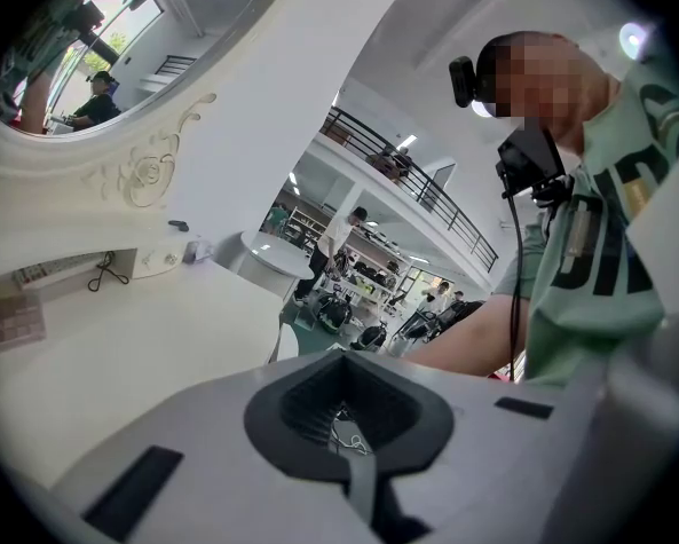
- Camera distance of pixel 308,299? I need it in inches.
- 115 in.
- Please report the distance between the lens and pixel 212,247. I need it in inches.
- The depth is 19 in.
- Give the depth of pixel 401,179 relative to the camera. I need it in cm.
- It's about 369 cm away.
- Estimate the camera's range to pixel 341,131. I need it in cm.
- 313 cm or so.
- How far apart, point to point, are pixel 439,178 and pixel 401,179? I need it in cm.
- Roughly 174 cm.
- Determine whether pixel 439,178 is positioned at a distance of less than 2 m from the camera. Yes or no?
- No
